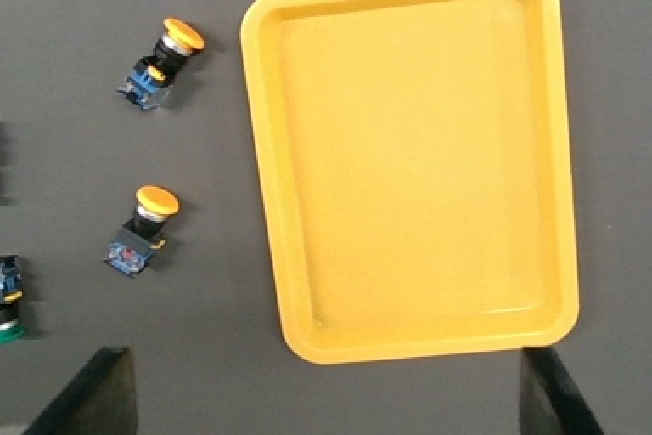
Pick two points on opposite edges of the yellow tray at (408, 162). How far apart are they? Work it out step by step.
Actual span ≈ 27.0 cm
Edge pixels: (259, 184), (570, 150)
Span in the image = sqrt((570 - 259)^2 + (184 - 150)^2) = 313 px
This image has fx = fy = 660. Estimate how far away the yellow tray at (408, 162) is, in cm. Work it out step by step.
Distance from the camera = focal length * actual span / span in the image = 660 * 27.0 / 313 = 56.9 cm
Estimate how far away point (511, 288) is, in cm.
60.6
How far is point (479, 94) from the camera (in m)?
0.58
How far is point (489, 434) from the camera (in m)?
0.64
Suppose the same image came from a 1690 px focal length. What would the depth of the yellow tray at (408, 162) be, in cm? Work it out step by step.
Distance from the camera = focal length * actual span / span in the image = 1690 * 27.0 / 313 = 145.8 cm
